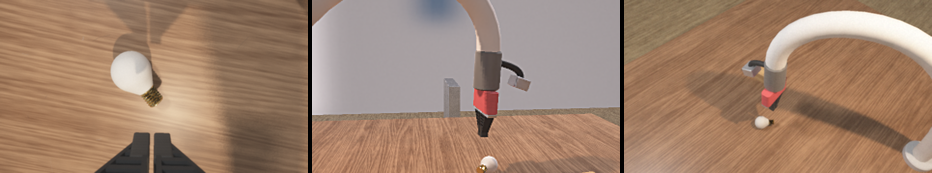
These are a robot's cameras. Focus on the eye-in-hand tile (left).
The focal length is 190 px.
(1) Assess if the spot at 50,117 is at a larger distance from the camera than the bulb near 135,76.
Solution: yep
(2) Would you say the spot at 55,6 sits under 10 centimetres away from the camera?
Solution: nope
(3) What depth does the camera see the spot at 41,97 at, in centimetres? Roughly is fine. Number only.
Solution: 21
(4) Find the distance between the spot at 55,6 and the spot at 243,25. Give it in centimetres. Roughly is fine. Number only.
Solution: 18
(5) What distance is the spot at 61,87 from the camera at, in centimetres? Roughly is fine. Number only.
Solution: 21
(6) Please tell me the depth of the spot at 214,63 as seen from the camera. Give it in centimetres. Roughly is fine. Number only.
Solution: 19
